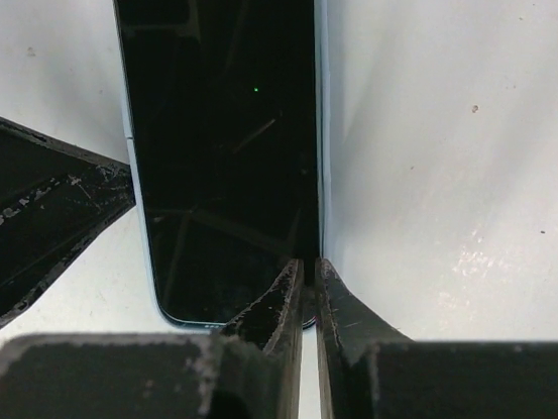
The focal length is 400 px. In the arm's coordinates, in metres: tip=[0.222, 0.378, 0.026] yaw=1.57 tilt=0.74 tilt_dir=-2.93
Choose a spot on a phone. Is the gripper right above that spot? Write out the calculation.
Phone: at (220, 58)
Where the gripper would land: (316, 258)
Error right in the image ≈ -0.031 m
Error up in the image ≈ 0.077 m
Image right, in the arm's axes = (cos(yaw), sin(yaw)) = (cos(1.57), sin(1.57)) = (0.001, 1.000)
Image up, in the arm's axes = (-sin(yaw), cos(yaw)) = (-1.000, 0.001)
Move = error right × image right + error up × image up = -0.031 × (0.001, 1.000) + 0.077 × (-1.000, 0.001) = (-0.077, -0.031) m
Goal = tip + move = (0.222, 0.378) + (-0.077, -0.031) = (0.145, 0.347) m
Length of the move = √((-0.077)² + (-0.031)²) = 0.083 m
Lined up (within 0.02 m)? 0.083 ≥ 0.02, so no
